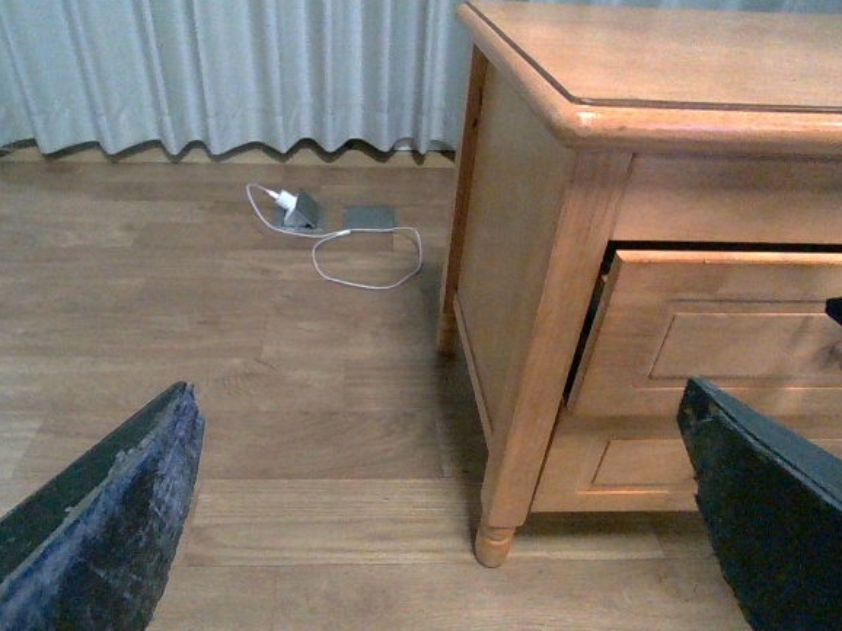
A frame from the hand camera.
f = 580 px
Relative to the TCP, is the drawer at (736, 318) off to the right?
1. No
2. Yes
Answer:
2
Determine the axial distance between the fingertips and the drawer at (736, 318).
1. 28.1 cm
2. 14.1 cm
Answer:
1
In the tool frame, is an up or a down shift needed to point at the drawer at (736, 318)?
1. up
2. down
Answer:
2
